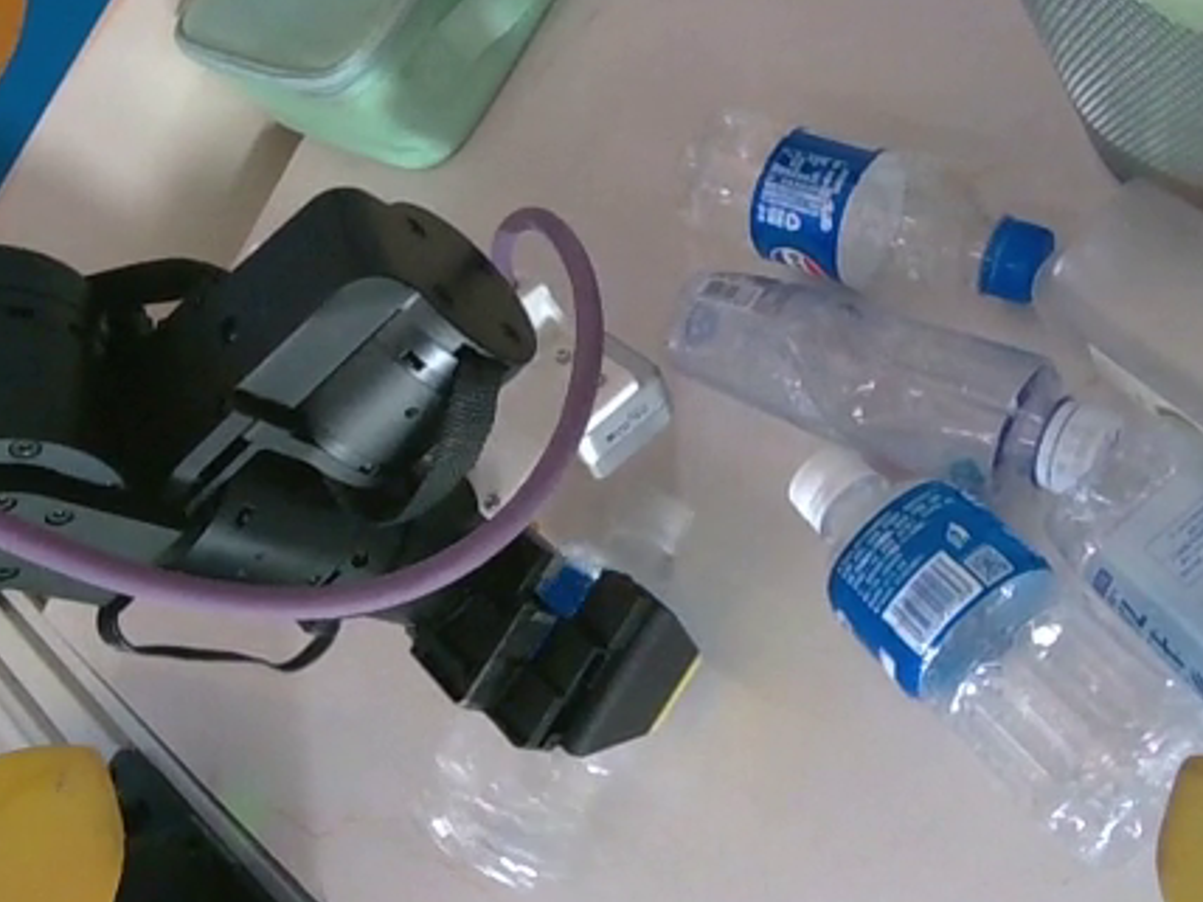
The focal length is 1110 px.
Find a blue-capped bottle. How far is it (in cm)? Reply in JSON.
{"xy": [839, 212], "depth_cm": 42.8}
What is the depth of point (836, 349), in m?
0.417
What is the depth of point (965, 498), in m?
0.367
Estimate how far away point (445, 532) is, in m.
0.350
